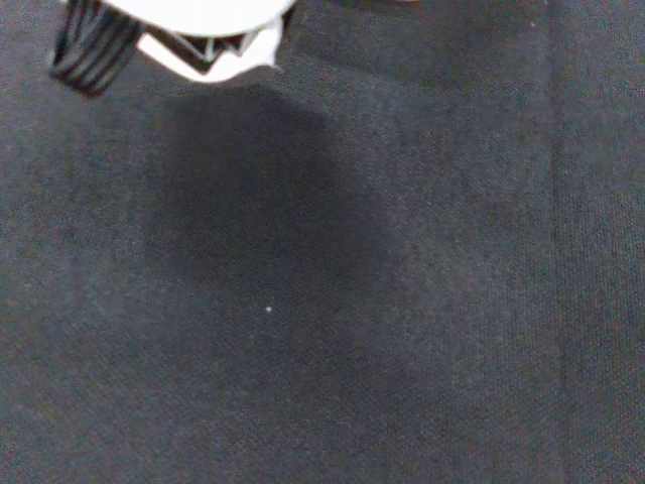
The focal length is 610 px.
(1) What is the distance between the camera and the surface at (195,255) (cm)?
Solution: Approx. 11.7 centimeters.
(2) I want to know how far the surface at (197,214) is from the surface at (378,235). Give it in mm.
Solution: Approx. 36 millimeters.
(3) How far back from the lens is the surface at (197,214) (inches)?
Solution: Approx. 4.8 inches.
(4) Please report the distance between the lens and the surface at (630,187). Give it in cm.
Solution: Approx. 13.5 centimeters.
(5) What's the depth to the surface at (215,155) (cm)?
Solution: Approx. 12.7 centimeters.
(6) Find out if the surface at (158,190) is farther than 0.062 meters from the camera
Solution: Yes.
